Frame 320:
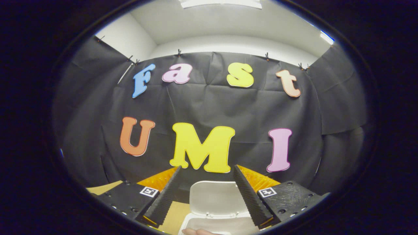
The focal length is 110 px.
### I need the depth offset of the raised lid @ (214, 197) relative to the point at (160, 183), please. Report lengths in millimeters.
95 millimetres

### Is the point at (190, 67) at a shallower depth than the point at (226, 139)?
no

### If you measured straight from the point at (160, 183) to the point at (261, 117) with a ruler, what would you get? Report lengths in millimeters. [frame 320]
606 millimetres

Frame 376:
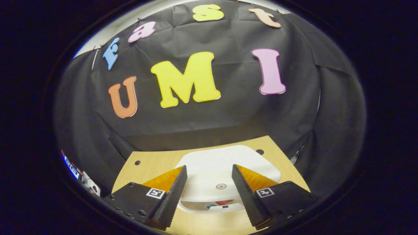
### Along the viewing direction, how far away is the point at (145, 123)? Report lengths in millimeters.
605 millimetres

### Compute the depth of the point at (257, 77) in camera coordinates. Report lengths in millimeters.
454 millimetres

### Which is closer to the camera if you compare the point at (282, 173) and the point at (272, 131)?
the point at (282, 173)

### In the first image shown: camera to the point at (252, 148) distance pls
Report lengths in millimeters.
523 millimetres

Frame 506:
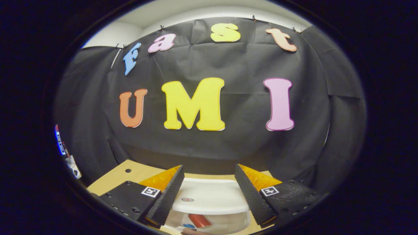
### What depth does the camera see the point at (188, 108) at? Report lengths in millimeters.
531 millimetres

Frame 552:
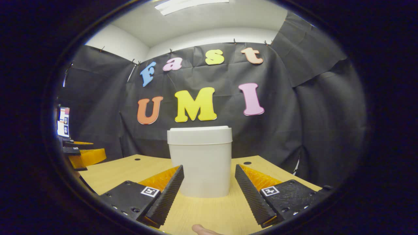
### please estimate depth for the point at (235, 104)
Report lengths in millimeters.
781 millimetres

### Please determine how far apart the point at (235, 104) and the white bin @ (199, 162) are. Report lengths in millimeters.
617 millimetres

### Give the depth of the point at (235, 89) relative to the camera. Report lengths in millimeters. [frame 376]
506 millimetres

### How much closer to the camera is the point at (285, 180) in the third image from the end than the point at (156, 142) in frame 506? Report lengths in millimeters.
253 millimetres

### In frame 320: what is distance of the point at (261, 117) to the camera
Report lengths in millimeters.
565 millimetres

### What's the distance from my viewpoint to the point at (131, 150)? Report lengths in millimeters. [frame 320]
540 millimetres

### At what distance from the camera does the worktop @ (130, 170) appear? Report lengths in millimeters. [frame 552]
467 millimetres

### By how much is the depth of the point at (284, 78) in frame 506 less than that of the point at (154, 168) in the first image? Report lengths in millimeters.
124 millimetres

